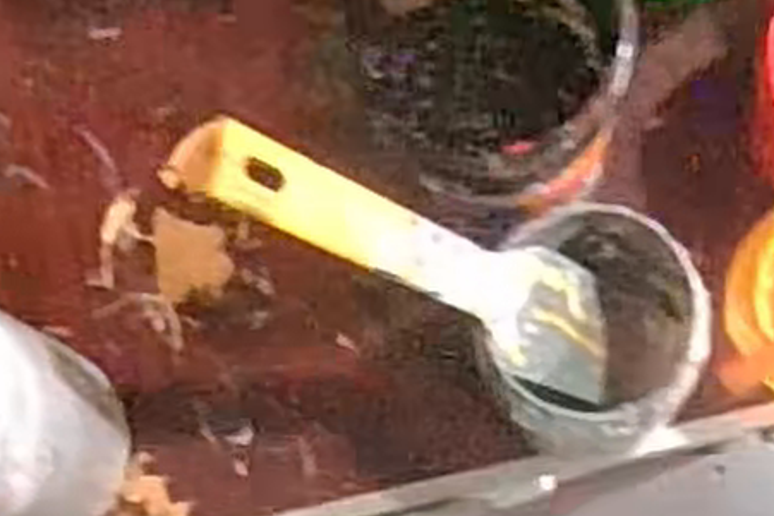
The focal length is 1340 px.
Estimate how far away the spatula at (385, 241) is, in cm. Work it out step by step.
Endpoints: (169, 154), (606, 350)
Actual span ≈ 15.7 cm
Span in pixels = √((606 - 169)² + (350 - 154)²) = 479 px
Depth = focal length × actual span / span in pixels = 1340 × 15.7 / 479 = 43.9 cm
